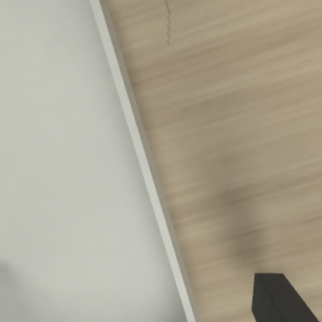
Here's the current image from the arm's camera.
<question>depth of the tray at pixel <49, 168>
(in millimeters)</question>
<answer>approximately 121 millimeters</answer>
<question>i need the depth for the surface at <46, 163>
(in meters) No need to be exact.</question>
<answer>approximately 0.12 meters</answer>
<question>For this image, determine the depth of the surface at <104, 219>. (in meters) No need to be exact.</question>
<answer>approximately 0.12 meters</answer>
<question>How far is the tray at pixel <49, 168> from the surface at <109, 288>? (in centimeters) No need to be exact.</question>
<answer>approximately 5 centimeters</answer>
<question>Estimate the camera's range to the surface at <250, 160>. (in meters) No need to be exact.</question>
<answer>approximately 0.12 meters</answer>
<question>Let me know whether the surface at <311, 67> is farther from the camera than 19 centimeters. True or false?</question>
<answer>false</answer>
